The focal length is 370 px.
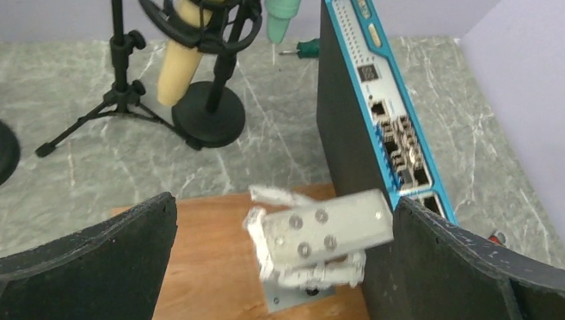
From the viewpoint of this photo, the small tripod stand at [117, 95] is 46.6 centimetres away.
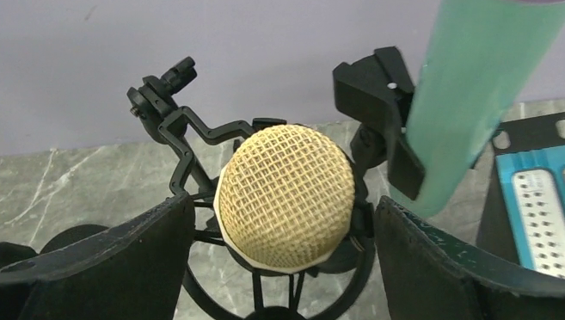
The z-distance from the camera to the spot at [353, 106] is 19.4 centimetres.
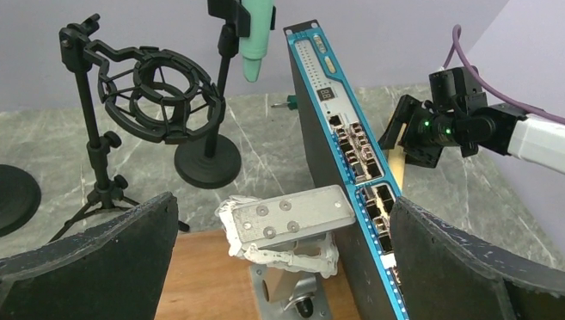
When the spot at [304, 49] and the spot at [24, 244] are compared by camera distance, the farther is the spot at [24, 244].
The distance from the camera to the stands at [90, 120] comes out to 38.5 centimetres.
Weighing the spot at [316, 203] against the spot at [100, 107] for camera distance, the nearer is the spot at [316, 203].
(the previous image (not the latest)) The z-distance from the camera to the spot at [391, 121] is 17.0 centimetres.
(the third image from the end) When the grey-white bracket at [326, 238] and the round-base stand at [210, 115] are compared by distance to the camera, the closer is the grey-white bracket.
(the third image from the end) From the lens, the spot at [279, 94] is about 63.4 centimetres away.
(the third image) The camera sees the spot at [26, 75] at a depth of 56.5 centimetres.
